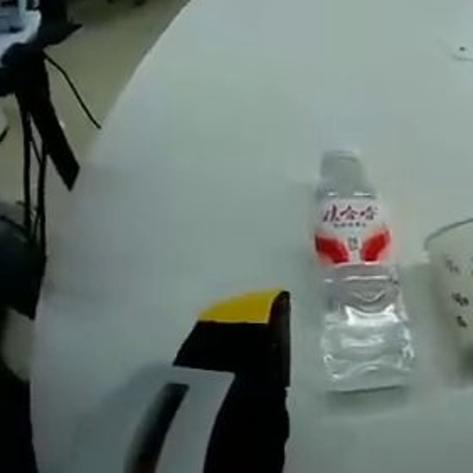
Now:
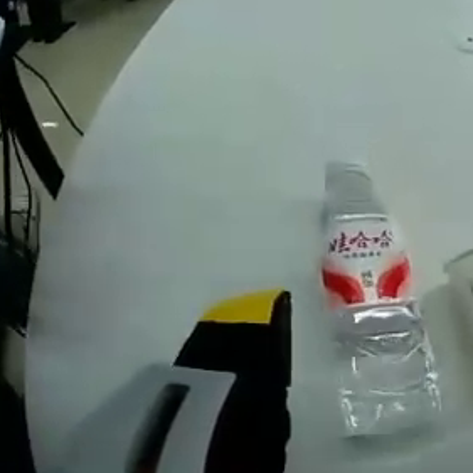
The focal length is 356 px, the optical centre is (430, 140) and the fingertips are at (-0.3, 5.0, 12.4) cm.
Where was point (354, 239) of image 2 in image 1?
[343, 212]
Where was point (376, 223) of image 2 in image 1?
[363, 199]
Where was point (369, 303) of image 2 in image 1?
[352, 264]
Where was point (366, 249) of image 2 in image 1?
[353, 221]
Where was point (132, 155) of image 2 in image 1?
[145, 146]
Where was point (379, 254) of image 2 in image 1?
[365, 225]
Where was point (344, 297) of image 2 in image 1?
[332, 258]
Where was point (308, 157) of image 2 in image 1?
[306, 148]
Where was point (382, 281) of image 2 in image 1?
[365, 247]
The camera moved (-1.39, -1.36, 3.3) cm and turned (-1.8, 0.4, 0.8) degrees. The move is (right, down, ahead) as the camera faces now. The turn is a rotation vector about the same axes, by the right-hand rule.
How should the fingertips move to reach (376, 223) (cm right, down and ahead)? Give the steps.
Match in image 1: (363, 199)
Lens distortion: small
Without the rotation = (363, 199) rotated by (1.8, -0.4, -0.8) degrees = (361, 189)
Shift in y = 189 - 223 = -34 px
Pixels from centre = 189 - 140 = 49 px
Depth = (focal length * move down - pixels from centre * move ahead) / shift = (356 * (-1.36) - 49 * 3.3) / (-34) = (-484.16 - 161.7) / (-34) = -645.86 / (-34) = 19.0 cm
Right of the camera ≈ -3.0 cm
Down from the camera ≈ 4.6 cm
Offset = (right, down, depth) - fingertips = (-3.0, 4.6, 19.0) - (-0.3, 5.0, 12.4) = (-2.7, -0.4, 6.6) cm
Is that point where the fingertips would close? no
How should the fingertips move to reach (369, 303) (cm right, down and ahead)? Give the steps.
Match in image 1: (352, 264)
Lens distortion: too large to triangulate
Estimated depth ≈ 15.2 cm
Right of the camera ≈ -2.8 cm
Down from the camera ≈ 7.6 cm
Offset = (right, down, depth) - fingertips = (-2.8, 7.6, 15.2) - (-0.3, 5.0, 12.4) = (-2.5, 2.6, 2.8) cm
Is that point where the fingertips would close? no
